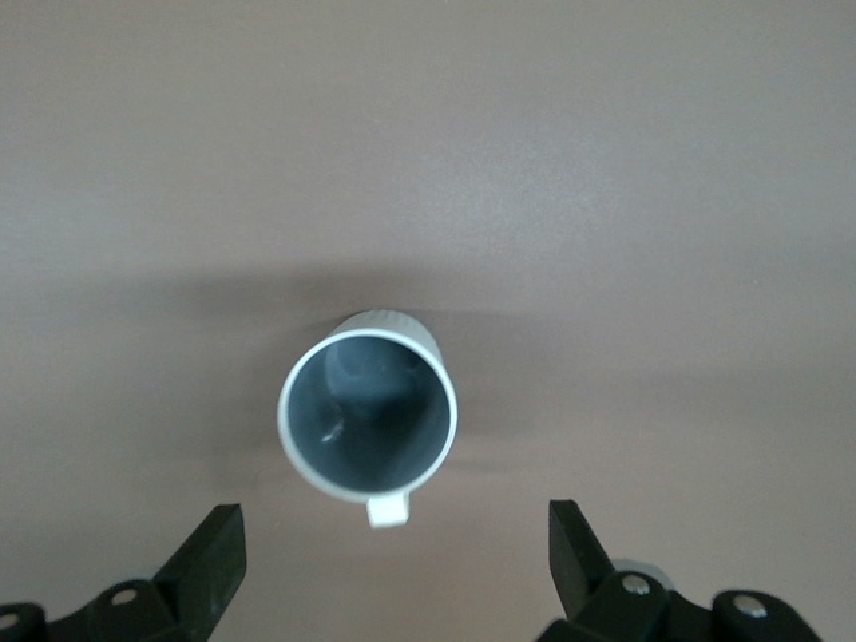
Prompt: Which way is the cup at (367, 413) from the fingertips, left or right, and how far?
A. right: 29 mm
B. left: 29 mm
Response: B

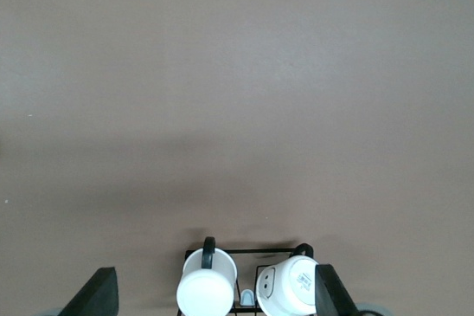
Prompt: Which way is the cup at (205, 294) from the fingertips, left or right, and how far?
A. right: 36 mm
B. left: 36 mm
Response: B

